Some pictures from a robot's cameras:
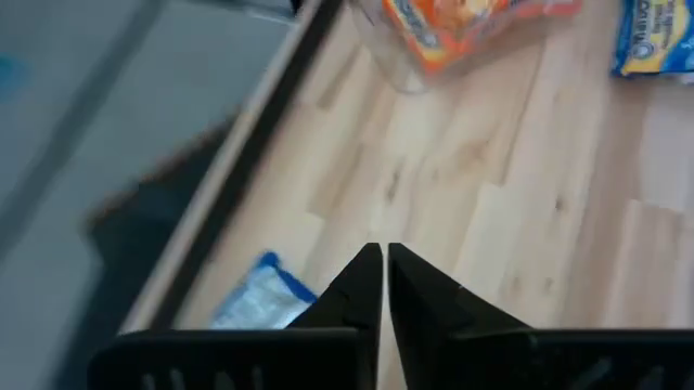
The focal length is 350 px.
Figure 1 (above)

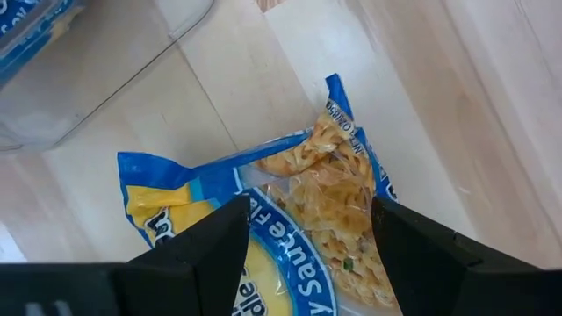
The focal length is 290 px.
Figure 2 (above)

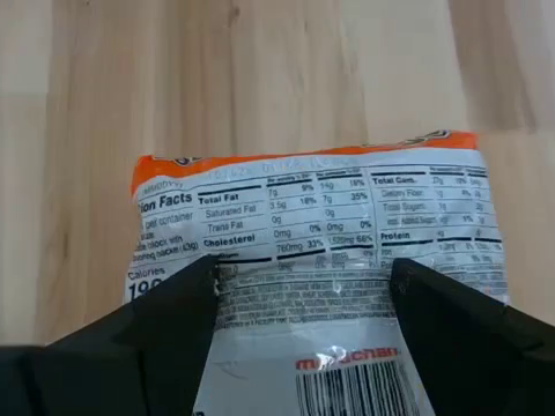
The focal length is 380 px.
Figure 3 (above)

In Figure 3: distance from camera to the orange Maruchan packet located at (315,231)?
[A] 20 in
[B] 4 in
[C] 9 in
B
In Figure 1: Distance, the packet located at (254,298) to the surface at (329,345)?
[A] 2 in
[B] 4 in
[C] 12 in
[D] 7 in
C
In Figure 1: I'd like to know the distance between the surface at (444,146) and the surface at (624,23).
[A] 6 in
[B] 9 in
B
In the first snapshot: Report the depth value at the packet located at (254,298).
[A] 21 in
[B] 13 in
B
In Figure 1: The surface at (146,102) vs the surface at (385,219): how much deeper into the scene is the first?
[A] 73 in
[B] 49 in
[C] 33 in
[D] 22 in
B
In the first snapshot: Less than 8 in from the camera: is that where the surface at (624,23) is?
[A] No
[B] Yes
A
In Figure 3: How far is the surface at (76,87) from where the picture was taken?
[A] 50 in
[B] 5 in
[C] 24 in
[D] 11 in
B
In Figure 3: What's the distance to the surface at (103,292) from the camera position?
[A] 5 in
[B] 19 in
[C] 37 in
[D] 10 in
A
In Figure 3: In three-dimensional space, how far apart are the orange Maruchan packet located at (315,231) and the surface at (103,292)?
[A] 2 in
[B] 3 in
B
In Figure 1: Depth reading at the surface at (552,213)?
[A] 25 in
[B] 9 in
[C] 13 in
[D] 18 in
C
